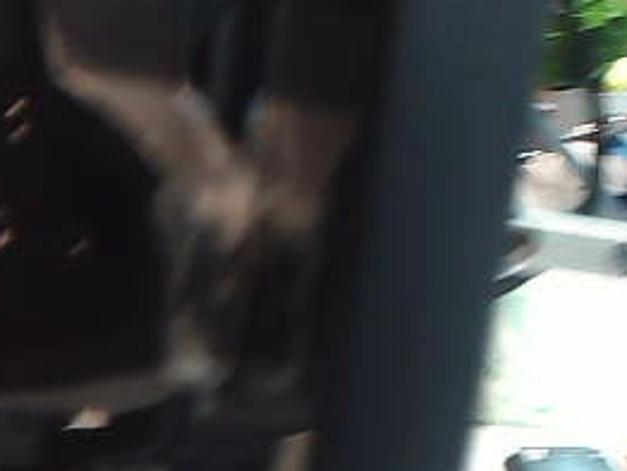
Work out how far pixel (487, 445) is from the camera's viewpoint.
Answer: Approx. 85.5 centimeters.
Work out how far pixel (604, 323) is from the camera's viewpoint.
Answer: Approx. 108.4 centimeters.
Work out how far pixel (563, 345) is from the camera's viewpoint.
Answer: Approx. 88.5 centimeters.
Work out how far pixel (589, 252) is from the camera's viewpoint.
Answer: Approx. 18.1 centimeters.
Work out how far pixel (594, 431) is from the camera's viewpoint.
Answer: Approx. 88.0 centimeters.
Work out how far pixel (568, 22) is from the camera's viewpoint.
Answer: Approx. 149.8 centimeters.
